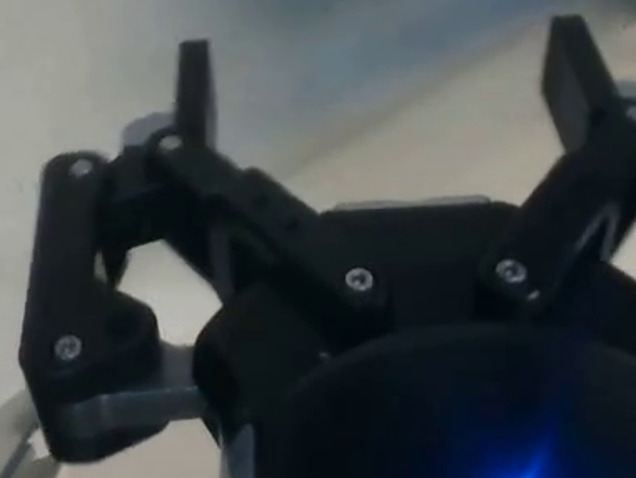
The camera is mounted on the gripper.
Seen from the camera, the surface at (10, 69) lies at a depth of 0.444 m.
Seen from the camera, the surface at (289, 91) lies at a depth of 0.516 m.
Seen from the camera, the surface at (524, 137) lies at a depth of 0.610 m.
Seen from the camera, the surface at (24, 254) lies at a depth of 0.513 m.
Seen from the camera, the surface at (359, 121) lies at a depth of 0.548 m.
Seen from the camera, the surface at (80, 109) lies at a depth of 0.472 m.
